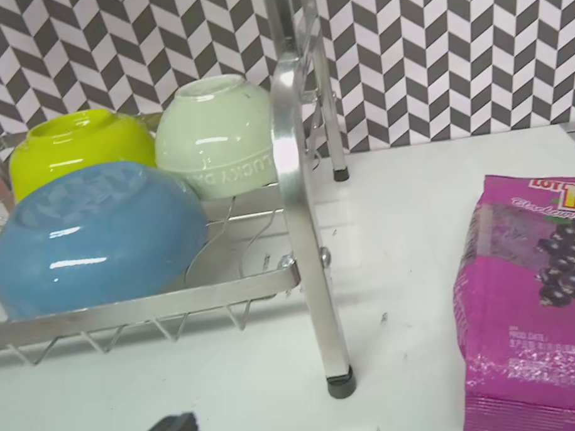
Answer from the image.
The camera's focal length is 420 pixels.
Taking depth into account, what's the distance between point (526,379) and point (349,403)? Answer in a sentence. The straight-line distance between point (526,379) and point (349,403) is 9.5 cm.
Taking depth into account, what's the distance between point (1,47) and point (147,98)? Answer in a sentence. The straight-line distance between point (1,47) and point (147,98) is 14.3 cm.
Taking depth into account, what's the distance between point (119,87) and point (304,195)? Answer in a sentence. The straight-line distance between point (119,87) and point (304,195) is 37.0 cm.
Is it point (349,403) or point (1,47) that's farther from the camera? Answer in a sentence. Between point (349,403) and point (1,47), the more distant from the lens is point (1,47).
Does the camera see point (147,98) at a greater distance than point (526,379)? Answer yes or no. Yes
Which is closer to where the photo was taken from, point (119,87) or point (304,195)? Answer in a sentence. Out of point (119,87) and point (304,195), closest to the camera is point (304,195).
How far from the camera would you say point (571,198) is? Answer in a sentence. The camera is separated from point (571,198) by 24.0 cm.
